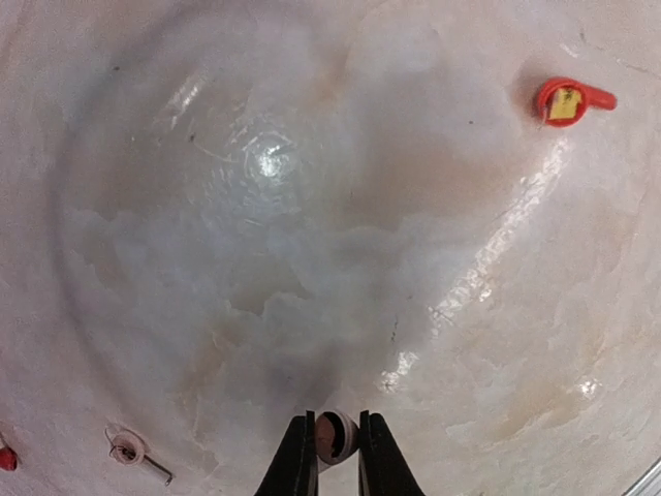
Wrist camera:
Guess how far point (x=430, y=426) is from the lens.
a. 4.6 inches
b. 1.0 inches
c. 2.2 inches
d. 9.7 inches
a
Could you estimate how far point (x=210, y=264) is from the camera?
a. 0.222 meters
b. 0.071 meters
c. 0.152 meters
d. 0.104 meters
d
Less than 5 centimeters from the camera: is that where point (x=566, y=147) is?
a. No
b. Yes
a
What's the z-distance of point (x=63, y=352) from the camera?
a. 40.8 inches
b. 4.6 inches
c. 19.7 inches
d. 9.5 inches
b
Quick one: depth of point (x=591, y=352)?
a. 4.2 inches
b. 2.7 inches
a
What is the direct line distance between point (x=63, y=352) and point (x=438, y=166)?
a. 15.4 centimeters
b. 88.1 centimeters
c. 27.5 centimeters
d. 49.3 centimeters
a
